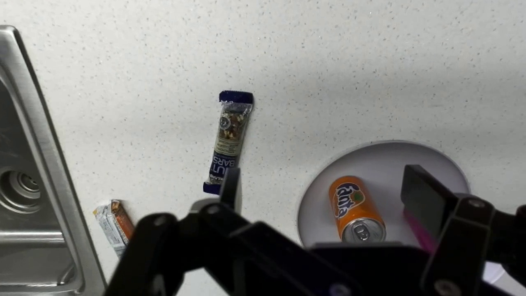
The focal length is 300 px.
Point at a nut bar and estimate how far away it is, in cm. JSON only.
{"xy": [236, 100], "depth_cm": 40.1}
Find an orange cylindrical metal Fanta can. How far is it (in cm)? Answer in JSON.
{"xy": [360, 225], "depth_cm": 36.3}
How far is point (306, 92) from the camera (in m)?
0.40
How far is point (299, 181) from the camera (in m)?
0.46
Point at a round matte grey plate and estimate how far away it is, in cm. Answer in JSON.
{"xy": [375, 163], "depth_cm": 44.0}
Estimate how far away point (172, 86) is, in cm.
40.2
